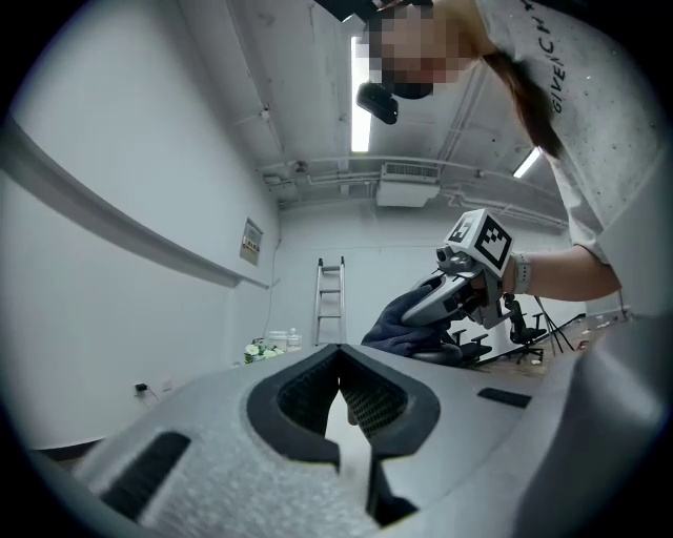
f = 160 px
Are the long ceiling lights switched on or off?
Switched on.
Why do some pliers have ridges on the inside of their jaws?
The ridges add grip so that the object being held is less likely to slip.
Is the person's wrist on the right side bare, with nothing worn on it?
No, there is a light-coloured watch or band on that wrist.
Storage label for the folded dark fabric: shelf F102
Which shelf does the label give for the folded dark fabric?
The label gives shelf F102.
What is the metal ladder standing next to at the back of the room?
The ladder is standing next to the white back wall.
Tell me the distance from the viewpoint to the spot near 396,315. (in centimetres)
around 20 centimeters
